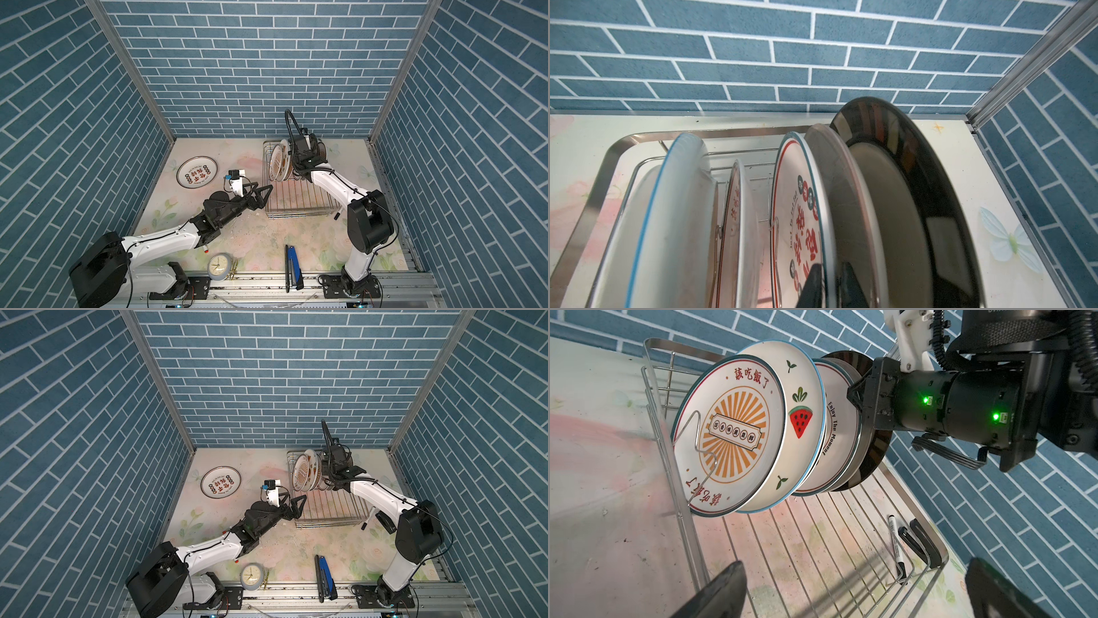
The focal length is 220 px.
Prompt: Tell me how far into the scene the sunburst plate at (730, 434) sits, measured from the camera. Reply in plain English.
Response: About 27.7 cm from the camera.

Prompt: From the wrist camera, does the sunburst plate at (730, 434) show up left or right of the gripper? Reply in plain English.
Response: Going by the photo, left.

